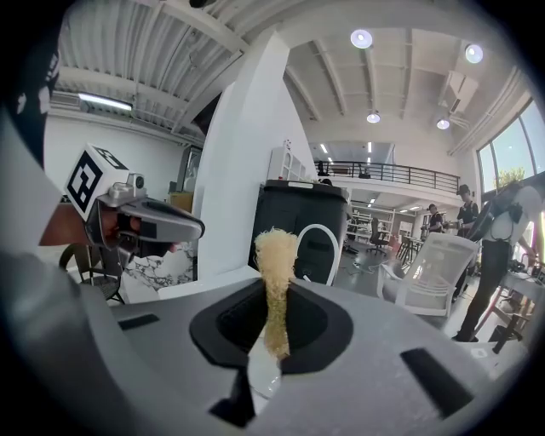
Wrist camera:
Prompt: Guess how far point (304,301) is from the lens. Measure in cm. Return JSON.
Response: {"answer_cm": 7.3}

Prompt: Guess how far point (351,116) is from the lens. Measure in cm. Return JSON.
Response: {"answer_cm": 446.1}

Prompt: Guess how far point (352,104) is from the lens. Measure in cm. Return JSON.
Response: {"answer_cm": 385.3}

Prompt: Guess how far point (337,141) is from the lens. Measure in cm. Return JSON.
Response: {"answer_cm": 505.6}

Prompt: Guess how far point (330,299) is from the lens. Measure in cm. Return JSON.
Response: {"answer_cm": 6.4}

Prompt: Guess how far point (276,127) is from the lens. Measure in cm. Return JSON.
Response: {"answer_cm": 201.8}

